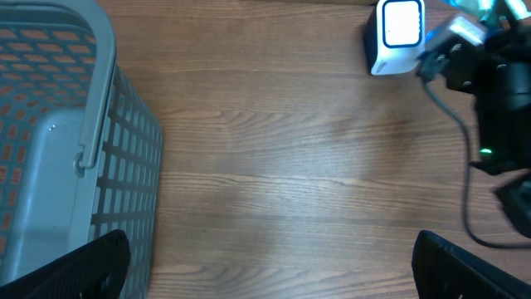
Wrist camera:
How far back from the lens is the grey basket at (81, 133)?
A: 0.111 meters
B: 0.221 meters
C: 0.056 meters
B: 0.221 meters
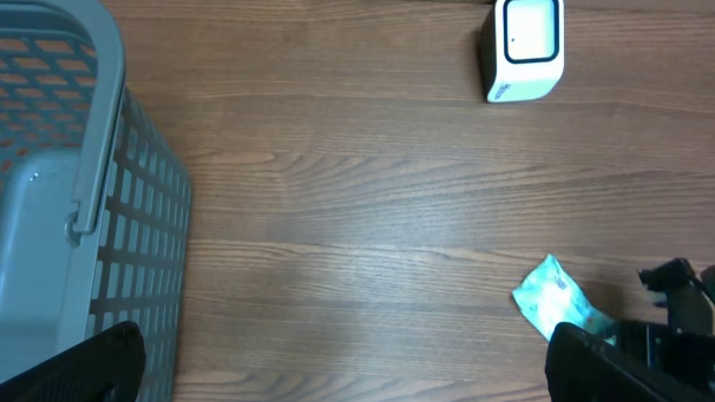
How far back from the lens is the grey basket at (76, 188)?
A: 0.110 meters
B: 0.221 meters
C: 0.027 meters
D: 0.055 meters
B: 0.221 meters
